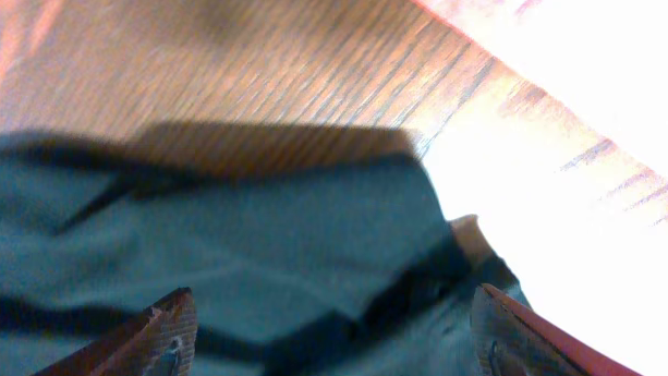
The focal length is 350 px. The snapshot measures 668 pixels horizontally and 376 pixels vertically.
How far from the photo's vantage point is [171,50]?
0.512ft

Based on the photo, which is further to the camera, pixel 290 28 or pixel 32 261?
pixel 32 261

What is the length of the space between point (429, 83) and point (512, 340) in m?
0.111

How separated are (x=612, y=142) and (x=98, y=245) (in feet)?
0.840

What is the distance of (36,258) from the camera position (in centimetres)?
19.8

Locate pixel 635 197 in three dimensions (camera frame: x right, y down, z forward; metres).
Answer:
(0.140, 0.005, 0.164)

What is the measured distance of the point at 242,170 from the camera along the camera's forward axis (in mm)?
176

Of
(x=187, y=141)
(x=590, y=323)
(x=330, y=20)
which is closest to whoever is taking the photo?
(x=330, y=20)

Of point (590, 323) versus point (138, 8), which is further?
point (590, 323)

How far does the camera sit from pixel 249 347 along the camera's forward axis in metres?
0.221

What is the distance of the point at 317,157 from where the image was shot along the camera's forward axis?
17.0cm

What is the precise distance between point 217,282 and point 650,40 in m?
0.228

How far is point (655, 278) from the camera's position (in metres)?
0.179

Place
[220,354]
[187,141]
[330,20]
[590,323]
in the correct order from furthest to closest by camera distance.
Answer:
1. [220,354]
2. [590,323]
3. [187,141]
4. [330,20]

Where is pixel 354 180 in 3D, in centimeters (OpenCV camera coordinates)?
(0.9, -0.3, 15.6)

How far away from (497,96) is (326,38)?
7.7 cm

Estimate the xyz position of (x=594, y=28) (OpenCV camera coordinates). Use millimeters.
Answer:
(101, -62, 137)

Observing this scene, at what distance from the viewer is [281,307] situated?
0.206m

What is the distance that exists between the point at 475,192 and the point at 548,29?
0.074 metres

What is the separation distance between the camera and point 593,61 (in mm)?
141

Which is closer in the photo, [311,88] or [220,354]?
[311,88]

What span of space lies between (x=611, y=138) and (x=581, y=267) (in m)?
0.068

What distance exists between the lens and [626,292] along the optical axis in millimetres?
184
